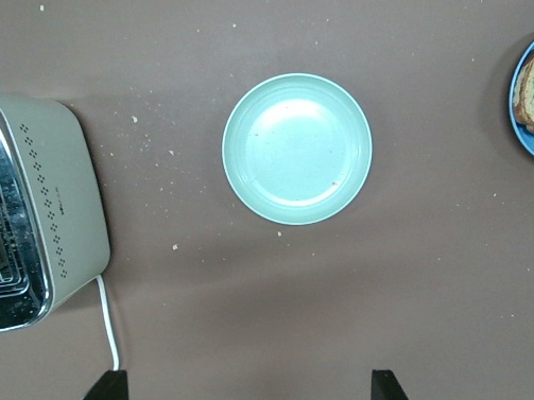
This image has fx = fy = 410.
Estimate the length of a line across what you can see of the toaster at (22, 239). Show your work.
Real span ≈ 24.4 cm
Edges: (22, 97), (22, 327)
Apparent span = 327 - 97 = 230 px
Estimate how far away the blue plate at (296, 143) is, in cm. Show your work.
Real span ≈ 19.9 cm
Edges: (296, 73), (296, 224)
Apparent span = 224 - 73 = 151 px
Depth = focal length · real span / apparent span = 410 · 19.9 / 151 = 54.0 cm
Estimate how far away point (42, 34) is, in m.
0.530
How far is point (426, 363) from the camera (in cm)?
63.4
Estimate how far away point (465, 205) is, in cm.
58.5
